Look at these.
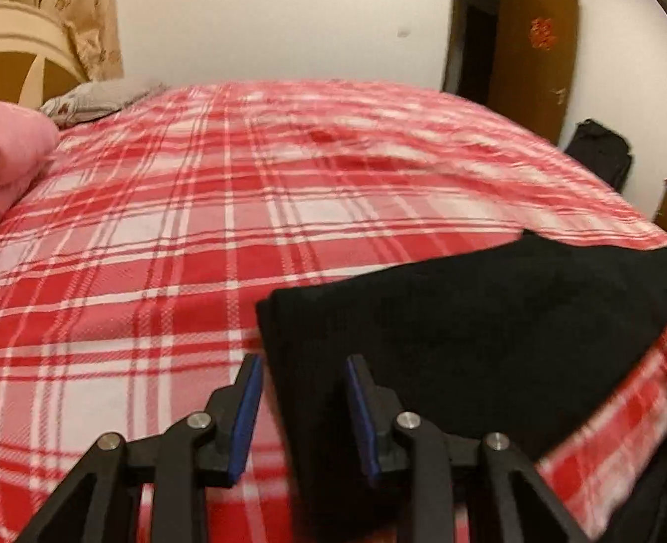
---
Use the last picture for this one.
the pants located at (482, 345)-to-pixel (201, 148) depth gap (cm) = 22
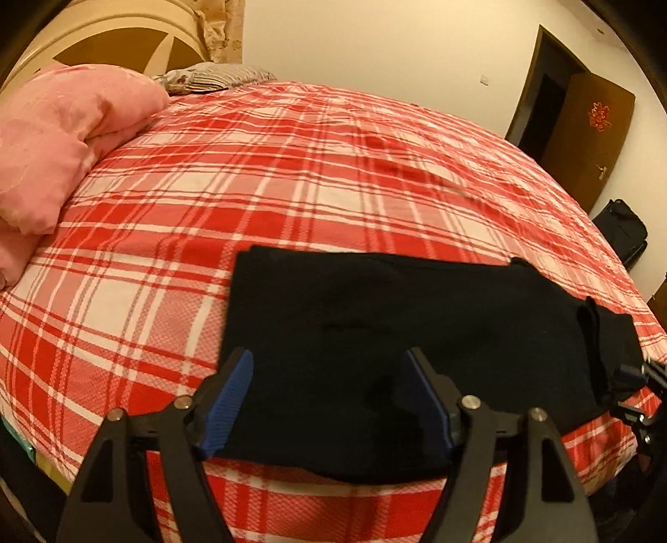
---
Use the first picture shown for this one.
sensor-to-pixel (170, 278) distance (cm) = 18
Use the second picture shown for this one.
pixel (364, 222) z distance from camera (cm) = 23
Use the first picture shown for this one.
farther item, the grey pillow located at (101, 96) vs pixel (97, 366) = grey pillow located at (101, 96)
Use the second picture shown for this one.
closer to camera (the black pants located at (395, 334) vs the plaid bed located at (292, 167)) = black pants
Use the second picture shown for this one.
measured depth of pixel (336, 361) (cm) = 13
